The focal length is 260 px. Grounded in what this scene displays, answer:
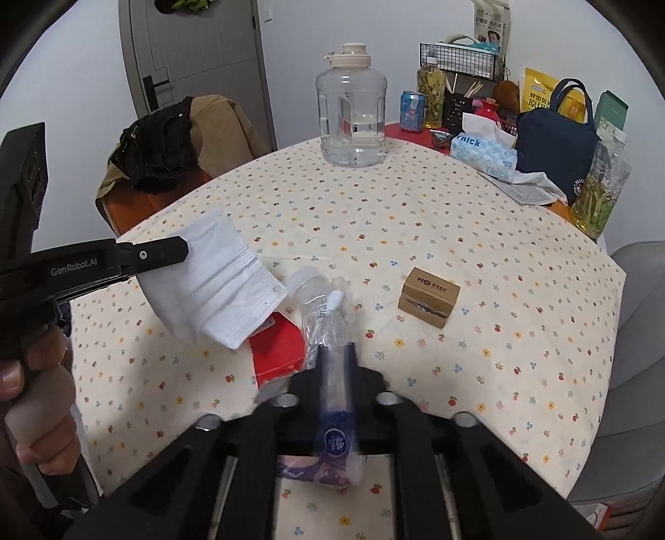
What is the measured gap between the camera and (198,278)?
16.5 cm

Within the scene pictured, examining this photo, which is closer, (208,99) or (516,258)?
(516,258)

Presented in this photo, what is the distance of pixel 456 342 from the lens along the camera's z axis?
0.647 feet

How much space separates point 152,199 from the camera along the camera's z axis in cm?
59.3

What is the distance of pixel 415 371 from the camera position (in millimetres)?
185

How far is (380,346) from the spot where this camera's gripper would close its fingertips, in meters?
0.082

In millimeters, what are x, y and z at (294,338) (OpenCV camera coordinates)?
(-32, 44, 209)

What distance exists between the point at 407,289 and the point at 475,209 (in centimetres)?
22.3

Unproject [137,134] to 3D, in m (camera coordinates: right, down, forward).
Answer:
(-0.516, -0.397, 0.434)

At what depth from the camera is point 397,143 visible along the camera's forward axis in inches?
18.96

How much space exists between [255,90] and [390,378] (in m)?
1.870

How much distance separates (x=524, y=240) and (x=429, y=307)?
8.60 inches

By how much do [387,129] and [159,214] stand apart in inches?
22.78

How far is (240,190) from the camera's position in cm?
38.3

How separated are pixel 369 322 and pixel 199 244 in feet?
0.493

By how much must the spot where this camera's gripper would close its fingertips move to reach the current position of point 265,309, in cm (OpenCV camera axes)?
(-5.1, -1.8, 5.5)

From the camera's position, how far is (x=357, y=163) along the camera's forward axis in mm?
402

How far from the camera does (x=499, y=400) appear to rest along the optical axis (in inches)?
6.28

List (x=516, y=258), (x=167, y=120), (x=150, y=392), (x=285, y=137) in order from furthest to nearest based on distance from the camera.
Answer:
(x=285, y=137) > (x=167, y=120) > (x=516, y=258) > (x=150, y=392)

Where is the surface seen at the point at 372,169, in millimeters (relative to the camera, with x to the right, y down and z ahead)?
(68, -196, 401)

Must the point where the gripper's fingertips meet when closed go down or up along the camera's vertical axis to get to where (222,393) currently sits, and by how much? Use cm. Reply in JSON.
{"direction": "down", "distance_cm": 5.0}

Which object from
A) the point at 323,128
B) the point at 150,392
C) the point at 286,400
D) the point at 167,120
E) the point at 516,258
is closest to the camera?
the point at 286,400

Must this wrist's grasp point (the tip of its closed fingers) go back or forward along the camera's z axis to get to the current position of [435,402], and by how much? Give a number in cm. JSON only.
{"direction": "forward", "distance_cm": 3.8}

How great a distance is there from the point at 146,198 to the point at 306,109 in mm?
1082

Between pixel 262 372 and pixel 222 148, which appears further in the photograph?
pixel 222 148

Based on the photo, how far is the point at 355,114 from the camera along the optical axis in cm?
34.3
